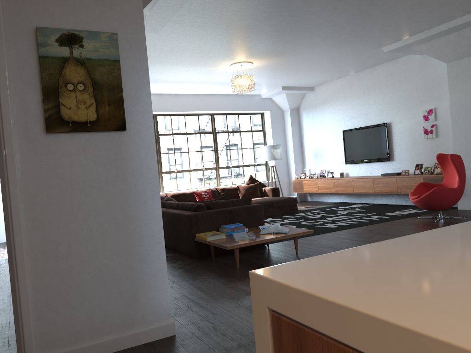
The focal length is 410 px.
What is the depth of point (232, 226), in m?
4.92
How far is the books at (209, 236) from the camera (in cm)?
472.7
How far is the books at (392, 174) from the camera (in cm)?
845.5
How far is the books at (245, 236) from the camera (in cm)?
454.2
